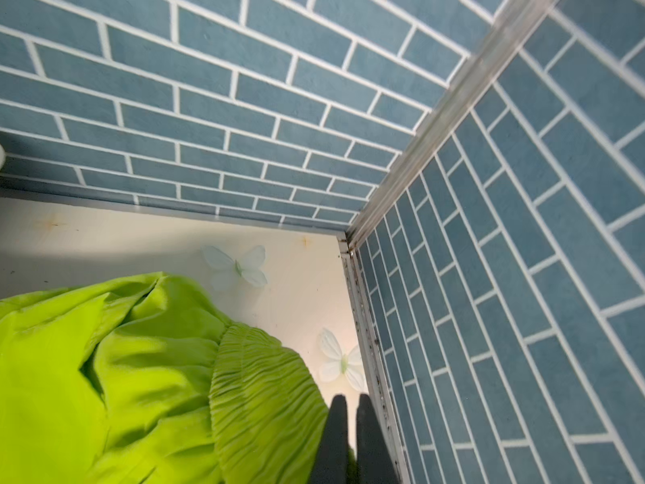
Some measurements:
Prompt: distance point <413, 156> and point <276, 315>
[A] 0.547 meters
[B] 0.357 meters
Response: [B] 0.357 meters

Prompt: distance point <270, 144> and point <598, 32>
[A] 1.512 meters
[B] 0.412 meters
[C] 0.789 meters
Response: [B] 0.412 meters

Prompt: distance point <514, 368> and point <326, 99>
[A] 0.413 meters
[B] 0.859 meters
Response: [A] 0.413 meters

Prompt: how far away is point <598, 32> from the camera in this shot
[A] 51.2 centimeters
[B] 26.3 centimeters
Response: [B] 26.3 centimeters

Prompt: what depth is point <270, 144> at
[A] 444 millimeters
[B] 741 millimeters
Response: [A] 444 millimeters

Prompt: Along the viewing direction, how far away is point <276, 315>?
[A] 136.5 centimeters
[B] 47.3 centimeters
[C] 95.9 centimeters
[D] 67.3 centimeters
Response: [B] 47.3 centimeters

